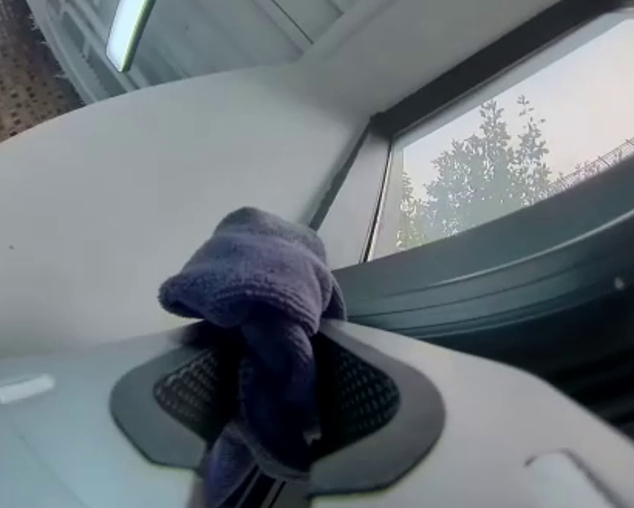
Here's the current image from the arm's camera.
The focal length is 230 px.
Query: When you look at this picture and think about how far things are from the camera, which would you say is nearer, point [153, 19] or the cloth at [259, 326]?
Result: The cloth at [259, 326].
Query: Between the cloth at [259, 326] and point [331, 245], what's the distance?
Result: 22.8 centimetres.
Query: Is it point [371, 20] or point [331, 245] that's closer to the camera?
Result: Point [331, 245].
